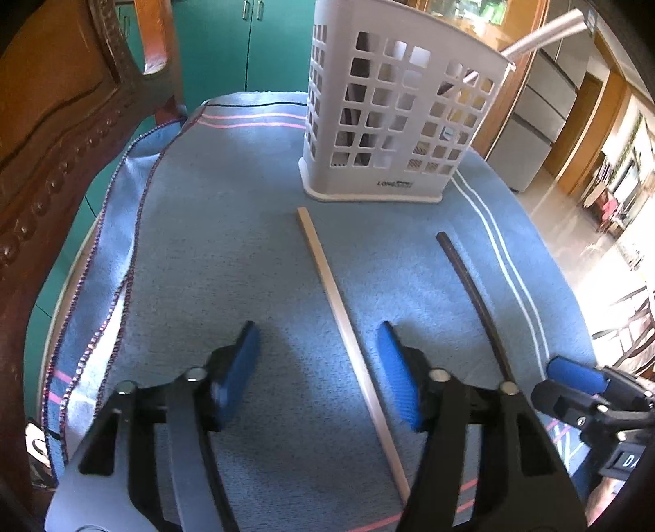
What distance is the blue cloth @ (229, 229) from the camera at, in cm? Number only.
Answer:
15.6
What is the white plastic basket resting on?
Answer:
It is resting on a table covered with a blue cloth.
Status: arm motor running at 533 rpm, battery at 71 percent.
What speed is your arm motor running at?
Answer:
My arm motor is running at 533 rpm.
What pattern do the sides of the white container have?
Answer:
Its sides have a grid of small rectangular openings.
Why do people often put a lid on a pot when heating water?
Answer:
A lid keeps heat in, so the water boils sooner.
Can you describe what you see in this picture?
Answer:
A blue cloth with pale and pink stripes covers a table holding a white slotted basket and two thin sticks, with a carved wooden chair on the left, green cabinets behind, and black and blue gripper parts in front.
